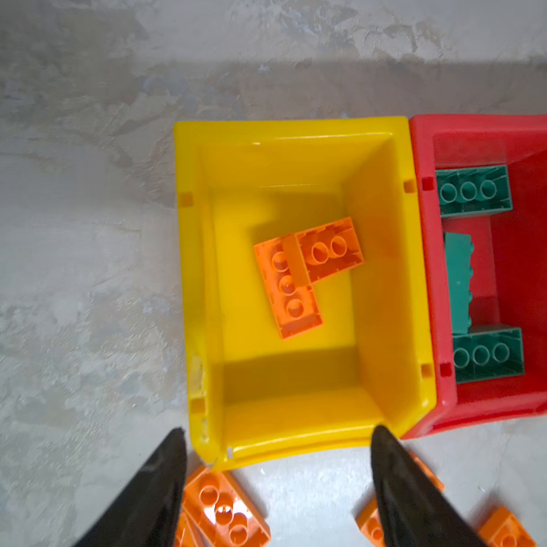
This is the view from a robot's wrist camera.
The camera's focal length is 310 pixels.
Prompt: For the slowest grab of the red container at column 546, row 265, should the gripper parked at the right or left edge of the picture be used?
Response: Left.

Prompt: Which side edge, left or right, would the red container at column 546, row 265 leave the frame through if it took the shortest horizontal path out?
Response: Right.

